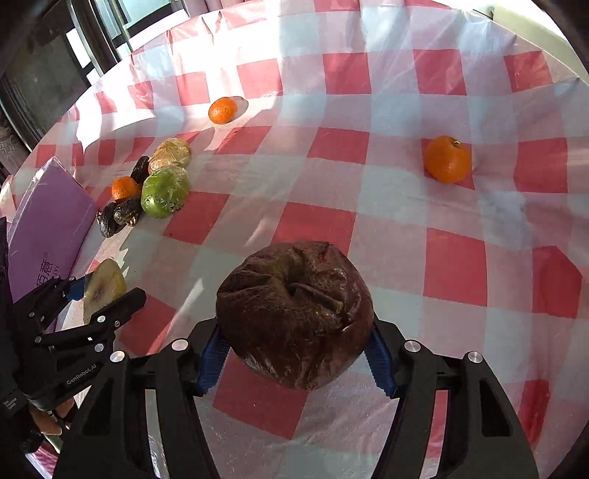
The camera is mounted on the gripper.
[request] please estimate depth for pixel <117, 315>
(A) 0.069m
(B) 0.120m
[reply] B
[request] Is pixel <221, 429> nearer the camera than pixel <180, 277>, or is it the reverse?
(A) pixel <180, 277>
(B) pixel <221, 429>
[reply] B
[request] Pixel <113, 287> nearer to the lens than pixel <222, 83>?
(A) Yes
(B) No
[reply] A
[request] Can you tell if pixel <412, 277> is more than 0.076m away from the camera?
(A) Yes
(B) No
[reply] A
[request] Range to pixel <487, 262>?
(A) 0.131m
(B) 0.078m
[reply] A
